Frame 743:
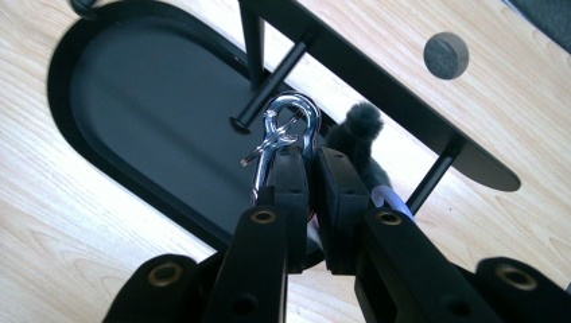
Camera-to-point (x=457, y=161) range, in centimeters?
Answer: 11.0 centimetres
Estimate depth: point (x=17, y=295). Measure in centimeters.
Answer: 26.5 centimetres
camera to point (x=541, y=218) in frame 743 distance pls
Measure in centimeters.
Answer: 31.3 centimetres
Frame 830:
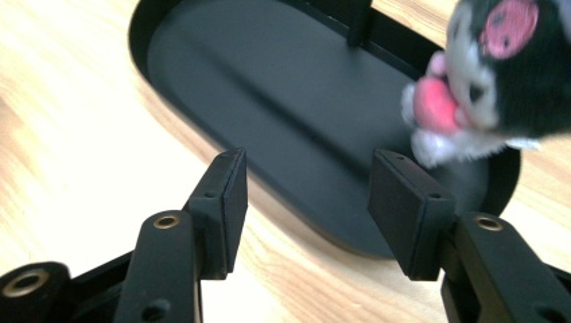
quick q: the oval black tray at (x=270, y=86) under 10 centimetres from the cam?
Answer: no
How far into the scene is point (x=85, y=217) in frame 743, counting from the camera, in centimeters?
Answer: 27.1 centimetres
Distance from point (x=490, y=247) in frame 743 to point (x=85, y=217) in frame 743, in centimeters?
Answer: 40.7 centimetres
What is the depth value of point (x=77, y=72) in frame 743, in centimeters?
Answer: 26.9 centimetres
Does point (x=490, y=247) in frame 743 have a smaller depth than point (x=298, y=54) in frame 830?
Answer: no
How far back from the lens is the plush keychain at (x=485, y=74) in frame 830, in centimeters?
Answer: 11.9 centimetres
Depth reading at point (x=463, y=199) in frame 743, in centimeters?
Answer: 30.5 centimetres
